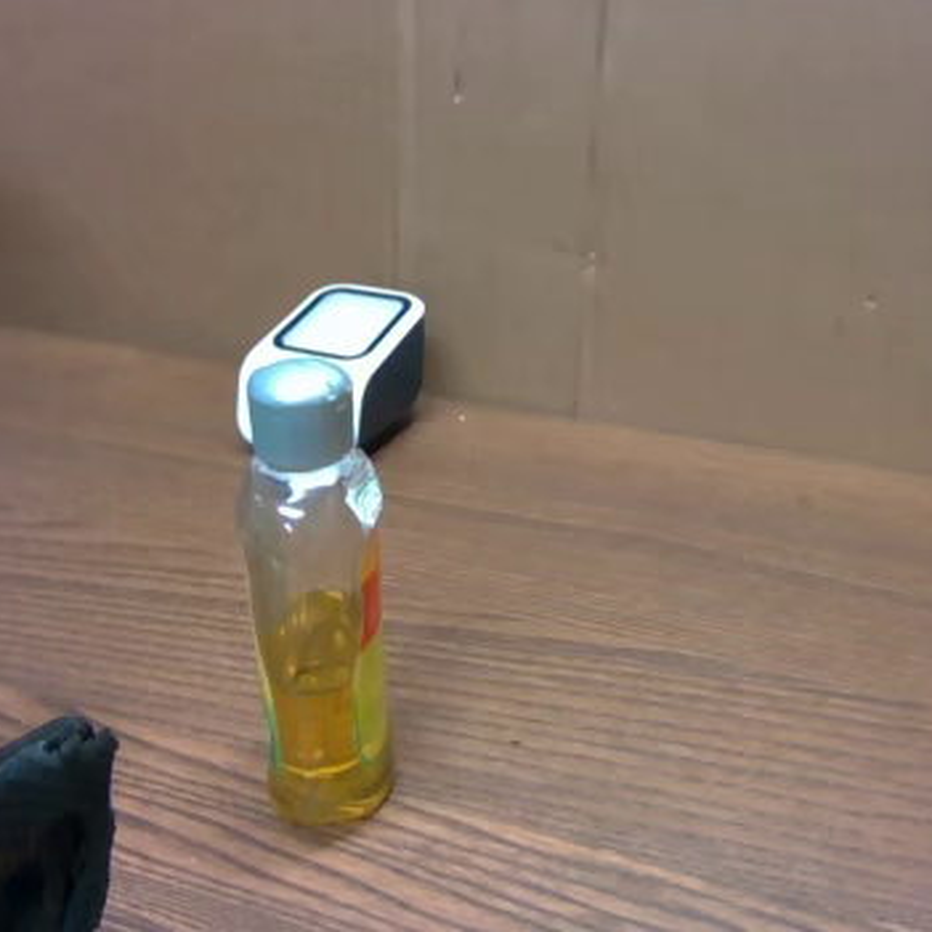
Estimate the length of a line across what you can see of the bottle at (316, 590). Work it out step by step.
True span ≈ 4.0 cm
Edges: (251, 594), (378, 588)
Span in the image = sqrt((378 - 251)^2 + (594 - 588)^2) = 127 px
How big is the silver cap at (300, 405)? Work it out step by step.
True span ≈ 3.3 cm
Edges: (297, 359), (305, 467)
Span in the image = sqrt((305 - 297)^2 + (467 - 359)^2) = 108 px
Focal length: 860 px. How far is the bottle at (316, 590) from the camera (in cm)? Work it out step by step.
Distance = focal length * true span / span in the image = 860 * 4.0 / 127 = 27.1 cm
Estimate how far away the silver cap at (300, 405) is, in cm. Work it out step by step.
Distance = focal length * true span / span in the image = 860 * 3.3 / 108 = 26.3 cm
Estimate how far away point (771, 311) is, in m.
0.592
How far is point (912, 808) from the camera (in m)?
0.330
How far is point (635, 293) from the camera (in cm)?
61.3
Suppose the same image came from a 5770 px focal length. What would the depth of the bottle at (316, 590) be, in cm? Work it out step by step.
Distance = focal length * true span / span in the image = 5770 * 4.0 / 127 = 181.7 cm
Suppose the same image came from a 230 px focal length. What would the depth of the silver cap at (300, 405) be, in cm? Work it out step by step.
Distance = focal length * true span / span in the image = 230 * 3.3 / 108 = 7.0 cm
